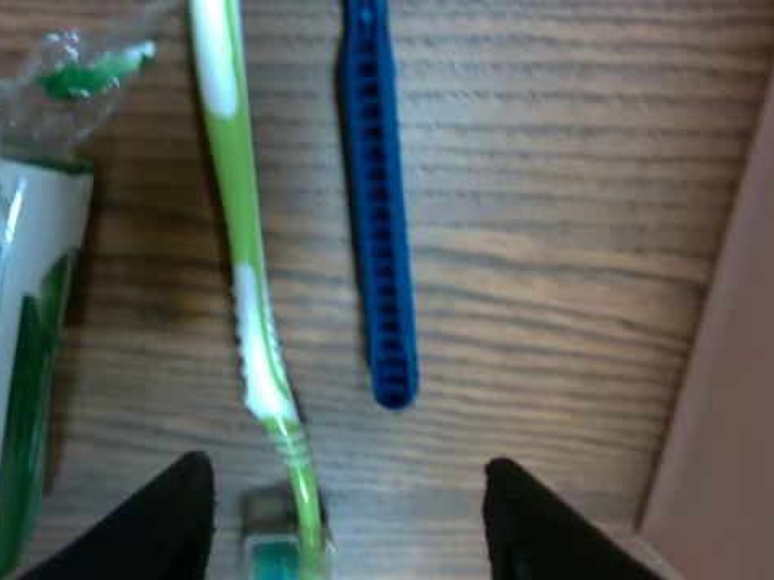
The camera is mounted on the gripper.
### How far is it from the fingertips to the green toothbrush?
86 mm

